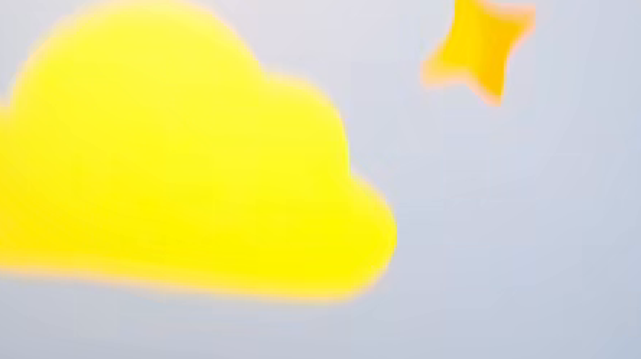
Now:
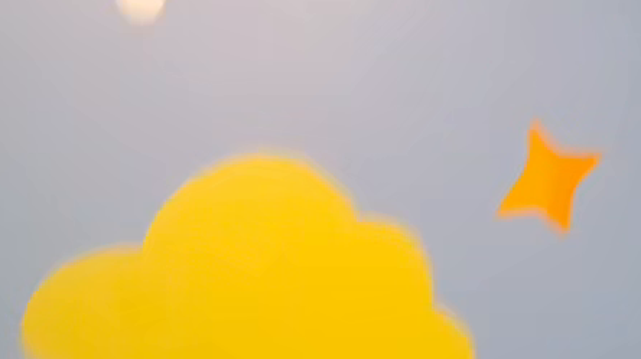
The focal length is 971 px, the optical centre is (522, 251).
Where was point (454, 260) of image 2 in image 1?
[371, 128]
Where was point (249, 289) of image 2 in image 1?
[135, 155]
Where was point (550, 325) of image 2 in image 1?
[479, 201]
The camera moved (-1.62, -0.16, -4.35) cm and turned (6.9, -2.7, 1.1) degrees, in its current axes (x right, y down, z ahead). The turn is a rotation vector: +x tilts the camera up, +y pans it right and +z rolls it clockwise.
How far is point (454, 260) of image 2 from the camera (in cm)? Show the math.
Match in image 1: (371, 128)
Lens distortion: small, but non-square pixels can throw off triangulation
Depth by eye ≈ 56.0 cm
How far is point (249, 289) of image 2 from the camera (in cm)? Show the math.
Match in image 1: (135, 155)
Lens distortion: small
Without the rotation = (135, 155) rotated by (-6.9, 2.7, -1.1) degrees = (188, 280)
Parallax in x = 188 − 249 = -61 px
Pixels from centre = 188 − 522 = -334 px
Depth = (focal length × move right − pixels from centre × move ahead) ÷ parallax = (971 × (-1.62) − (-334) × (-4.35)) ÷ (-61) = (-1573.02 − 1452.9) ÷ (-61) = -3025.92 ÷ (-61) = 49.6 cm
